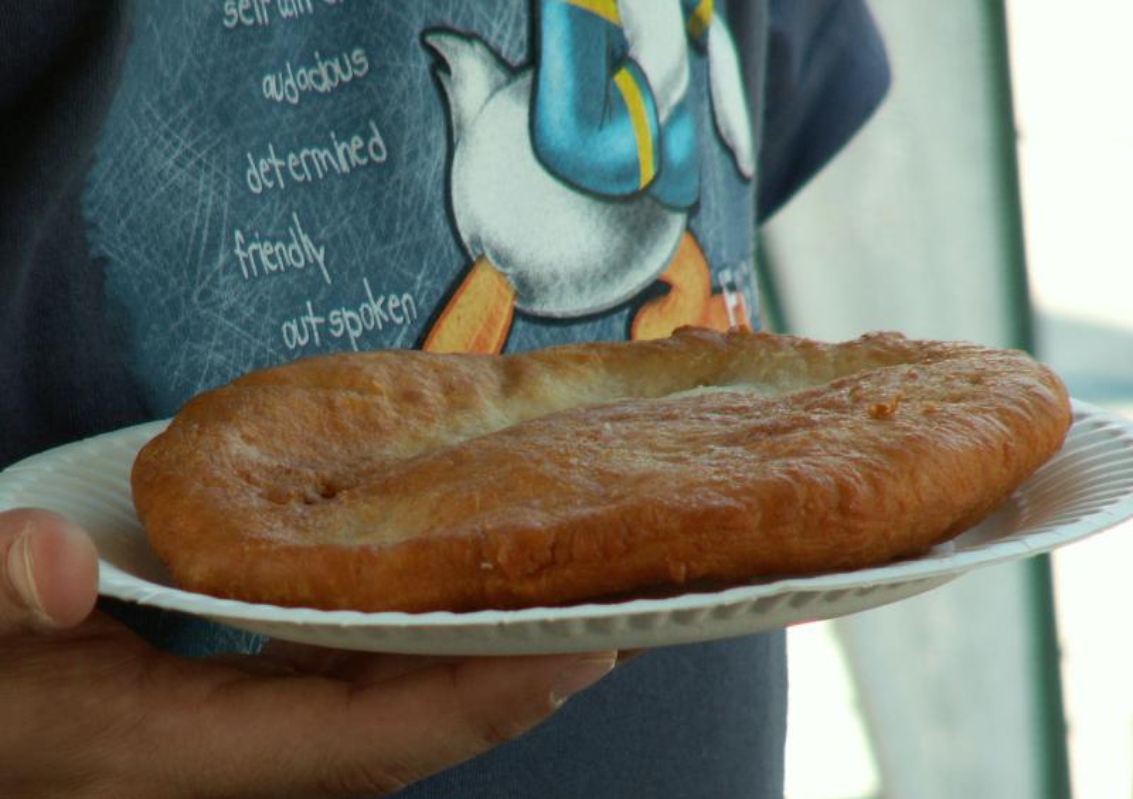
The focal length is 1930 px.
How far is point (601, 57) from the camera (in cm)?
54.7
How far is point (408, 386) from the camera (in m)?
0.453
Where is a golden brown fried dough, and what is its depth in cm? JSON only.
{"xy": [587, 471], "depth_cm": 39.6}
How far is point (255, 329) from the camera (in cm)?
49.4
